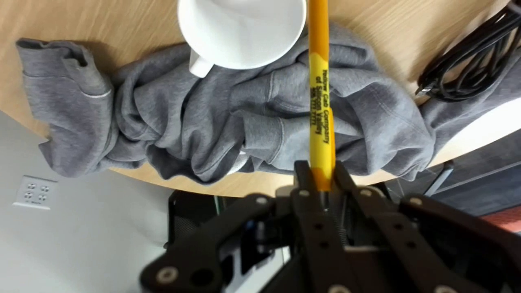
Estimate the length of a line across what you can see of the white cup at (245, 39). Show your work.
True size ~ 8.9 cm
Edges: (185, 39), (297, 39)
Size in pixels = 297 - 185 = 112 px
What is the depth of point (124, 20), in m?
0.302
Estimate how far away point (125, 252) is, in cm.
131.7
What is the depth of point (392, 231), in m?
0.095
